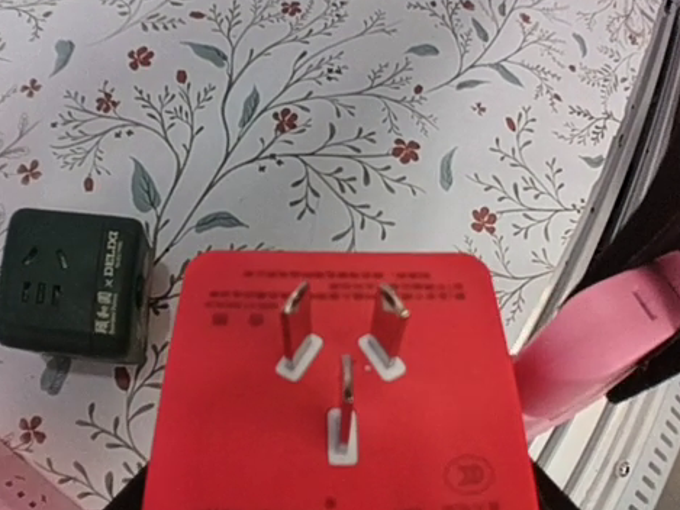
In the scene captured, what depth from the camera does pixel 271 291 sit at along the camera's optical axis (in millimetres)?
89

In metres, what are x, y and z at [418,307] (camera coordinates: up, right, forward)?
(-0.010, 0.014, 0.089)

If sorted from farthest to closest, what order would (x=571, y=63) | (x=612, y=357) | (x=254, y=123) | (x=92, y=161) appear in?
1. (x=571, y=63)
2. (x=254, y=123)
3. (x=92, y=161)
4. (x=612, y=357)

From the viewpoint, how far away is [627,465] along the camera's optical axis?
10.53 inches

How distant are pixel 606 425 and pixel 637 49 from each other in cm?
35.2

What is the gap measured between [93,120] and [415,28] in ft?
0.728

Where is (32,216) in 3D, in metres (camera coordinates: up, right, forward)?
(0.013, -0.122, 0.170)

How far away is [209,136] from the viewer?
0.847 ft

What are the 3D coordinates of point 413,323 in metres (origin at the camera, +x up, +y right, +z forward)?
(-0.012, 0.013, 0.087)

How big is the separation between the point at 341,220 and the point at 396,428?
7.73 inches

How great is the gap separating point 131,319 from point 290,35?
206 millimetres

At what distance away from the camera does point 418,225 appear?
0.908ft

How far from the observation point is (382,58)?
0.993 ft

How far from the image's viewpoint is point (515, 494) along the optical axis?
67 mm

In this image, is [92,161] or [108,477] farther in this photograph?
[92,161]

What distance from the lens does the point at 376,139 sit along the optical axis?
0.284m

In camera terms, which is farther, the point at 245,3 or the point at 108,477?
the point at 245,3

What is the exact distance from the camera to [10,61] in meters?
0.236

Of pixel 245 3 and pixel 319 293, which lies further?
pixel 245 3

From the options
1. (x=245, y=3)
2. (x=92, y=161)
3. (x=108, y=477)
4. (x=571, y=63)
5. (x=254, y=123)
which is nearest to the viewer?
(x=108, y=477)

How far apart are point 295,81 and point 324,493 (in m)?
0.256

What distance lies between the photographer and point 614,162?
1.108 ft

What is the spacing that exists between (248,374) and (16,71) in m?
0.268
